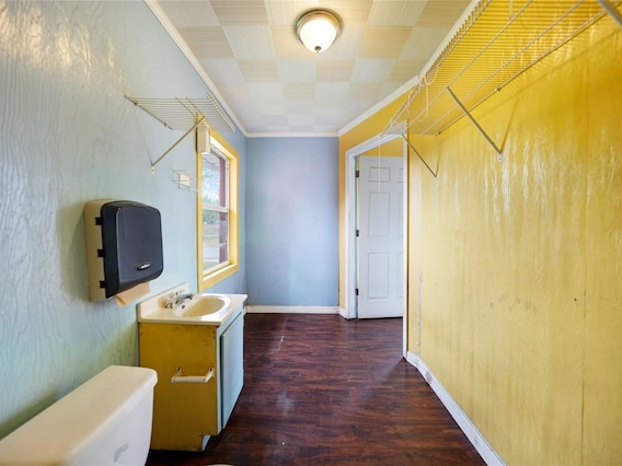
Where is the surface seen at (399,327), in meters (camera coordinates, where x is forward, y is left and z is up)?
(2.84, -1.02, -1.10)

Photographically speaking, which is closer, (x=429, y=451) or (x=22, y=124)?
(x=22, y=124)

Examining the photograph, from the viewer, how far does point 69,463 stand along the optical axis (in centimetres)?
57

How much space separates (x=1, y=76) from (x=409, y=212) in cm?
229

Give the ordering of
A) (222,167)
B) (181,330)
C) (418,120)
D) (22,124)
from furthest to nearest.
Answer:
(222,167), (418,120), (181,330), (22,124)

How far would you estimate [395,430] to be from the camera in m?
1.45

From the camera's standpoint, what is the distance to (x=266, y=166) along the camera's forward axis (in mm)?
3284

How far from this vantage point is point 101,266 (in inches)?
37.7

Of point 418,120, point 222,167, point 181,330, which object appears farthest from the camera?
point 222,167

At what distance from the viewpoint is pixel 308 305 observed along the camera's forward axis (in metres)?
3.30

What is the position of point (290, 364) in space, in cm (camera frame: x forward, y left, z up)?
(209, 18, -113)

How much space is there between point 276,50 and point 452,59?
3.77 ft

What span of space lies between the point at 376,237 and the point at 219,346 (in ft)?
7.42

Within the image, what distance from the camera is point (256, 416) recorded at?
60.7 inches

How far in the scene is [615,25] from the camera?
2.35ft

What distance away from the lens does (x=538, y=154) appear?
3.16 ft

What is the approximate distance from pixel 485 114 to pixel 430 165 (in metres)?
0.58

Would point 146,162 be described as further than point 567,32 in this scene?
Yes

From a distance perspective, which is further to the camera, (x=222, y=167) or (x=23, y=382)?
(x=222, y=167)

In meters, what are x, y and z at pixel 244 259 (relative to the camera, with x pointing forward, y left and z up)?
(3.28, 0.90, -0.36)

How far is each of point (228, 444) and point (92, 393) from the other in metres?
0.88

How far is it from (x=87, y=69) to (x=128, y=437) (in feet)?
4.43

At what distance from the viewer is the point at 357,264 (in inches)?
121
